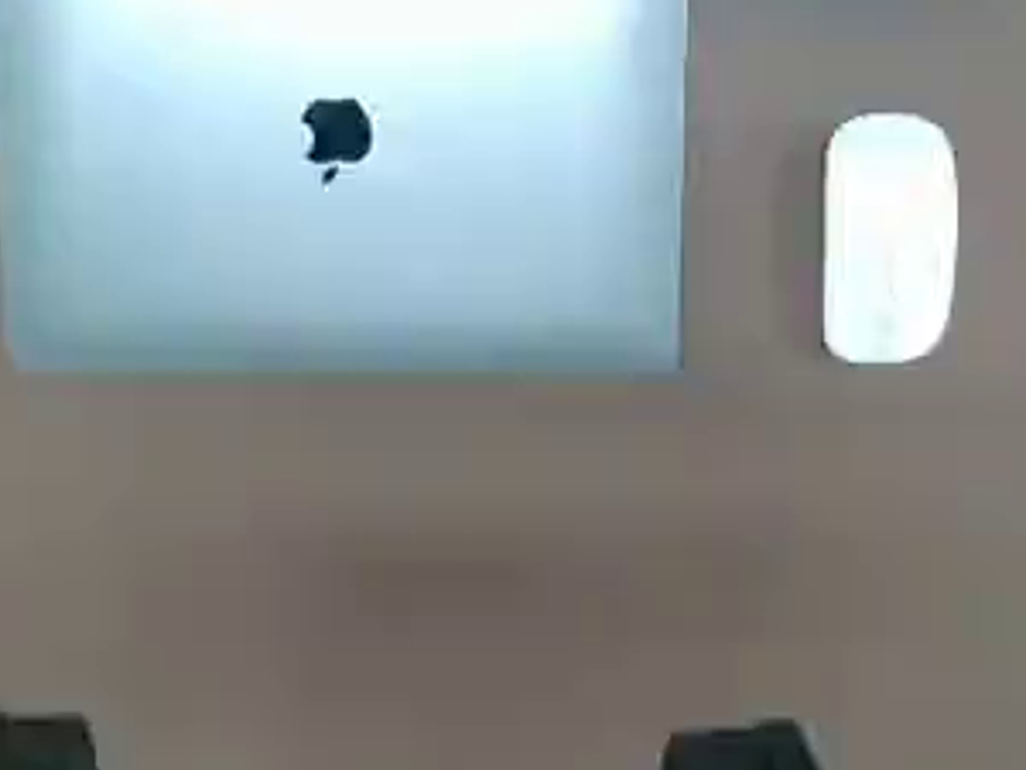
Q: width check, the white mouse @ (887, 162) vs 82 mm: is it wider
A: no
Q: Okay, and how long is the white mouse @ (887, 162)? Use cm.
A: ~11.2 cm
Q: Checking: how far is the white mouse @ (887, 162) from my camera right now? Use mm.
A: ~586 mm
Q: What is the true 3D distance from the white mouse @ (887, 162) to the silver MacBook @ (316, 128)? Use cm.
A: ~25.3 cm
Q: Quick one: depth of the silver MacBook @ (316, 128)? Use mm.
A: ~580 mm
